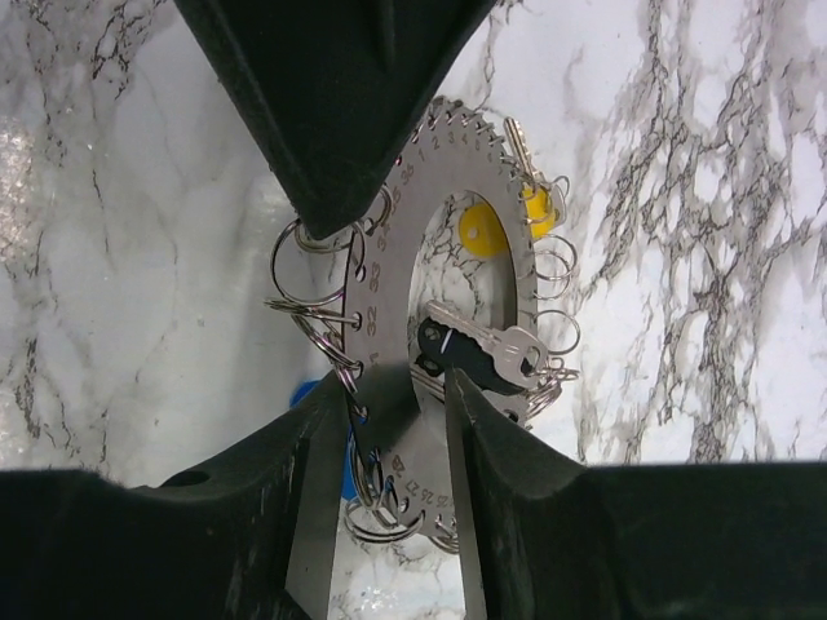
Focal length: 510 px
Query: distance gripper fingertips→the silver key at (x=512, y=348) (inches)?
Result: 2.6 inches
